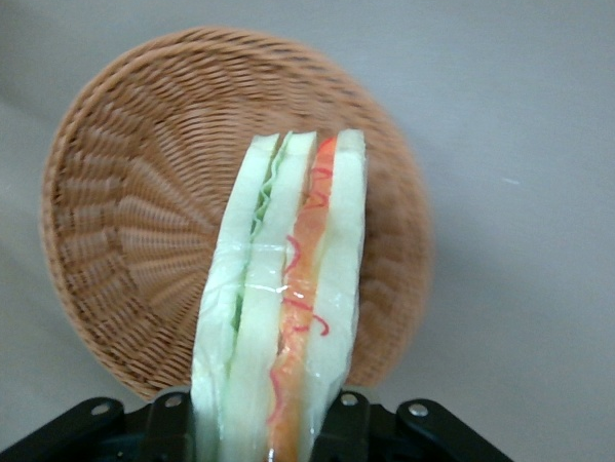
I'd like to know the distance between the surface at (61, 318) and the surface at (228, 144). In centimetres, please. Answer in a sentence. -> The surface at (61, 318) and the surface at (228, 144) sit about 25.2 cm from each other.
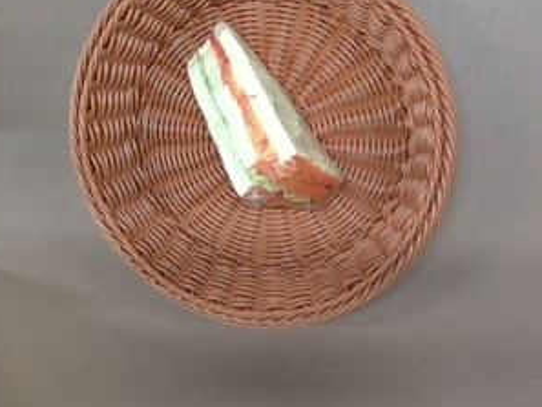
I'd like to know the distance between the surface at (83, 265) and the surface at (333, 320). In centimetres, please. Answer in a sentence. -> The surface at (83, 265) and the surface at (333, 320) sit about 22.3 cm from each other.
